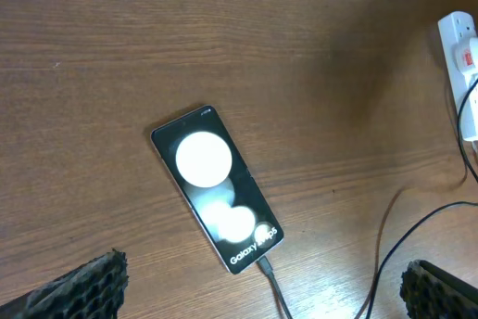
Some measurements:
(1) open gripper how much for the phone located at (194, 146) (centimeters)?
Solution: 7
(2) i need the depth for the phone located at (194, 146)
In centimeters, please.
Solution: 30
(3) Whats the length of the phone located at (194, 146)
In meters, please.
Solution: 0.17
